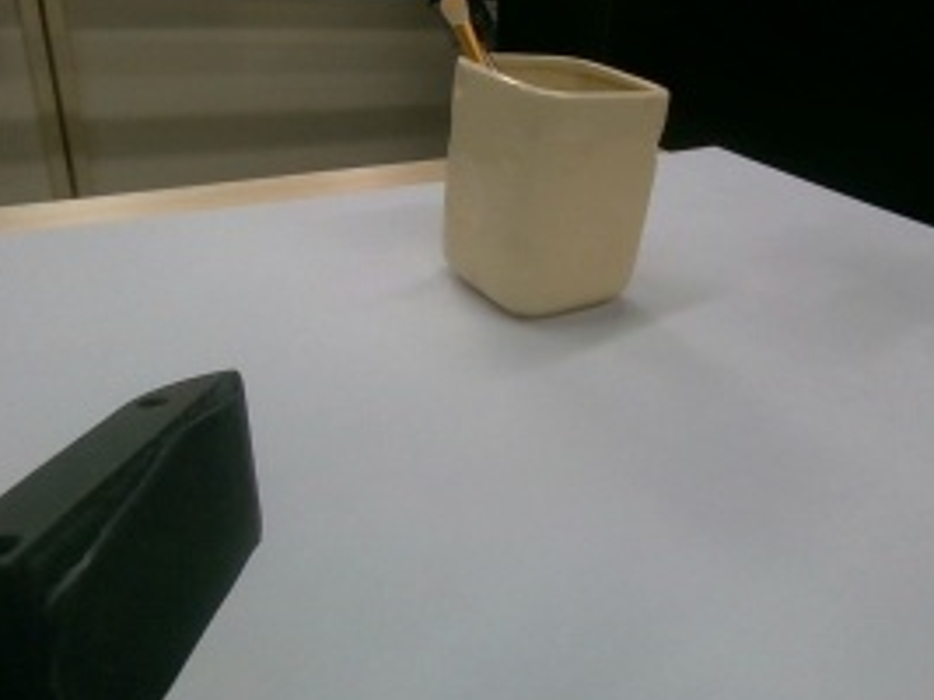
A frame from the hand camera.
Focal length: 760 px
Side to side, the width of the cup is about 10 centimeters.
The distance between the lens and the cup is 33 centimeters.
